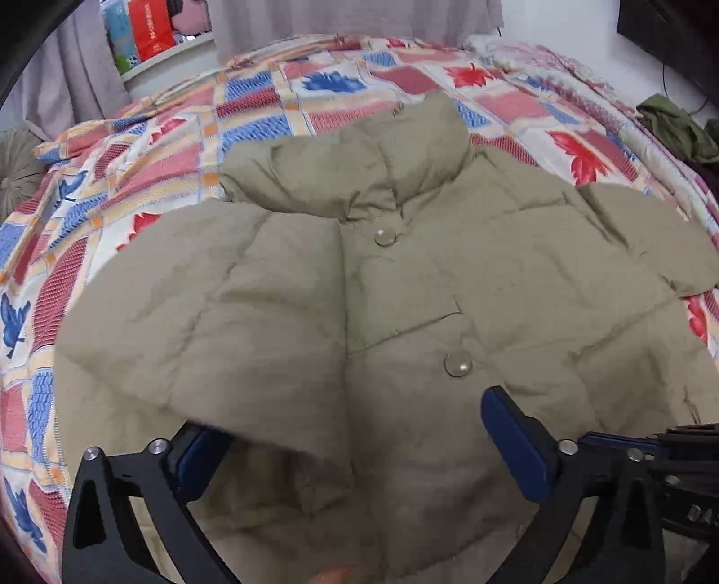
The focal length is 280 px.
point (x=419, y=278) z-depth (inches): 7
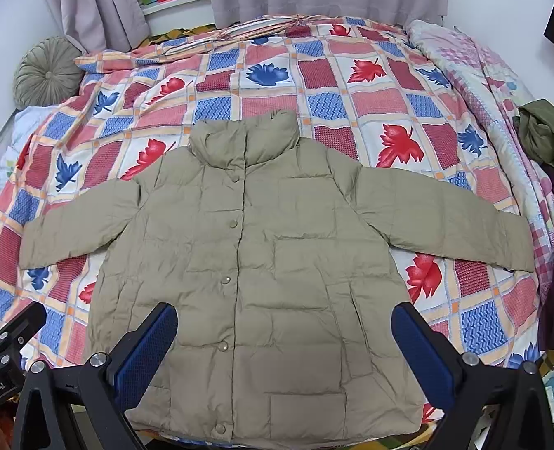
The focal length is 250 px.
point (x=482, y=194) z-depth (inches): 17
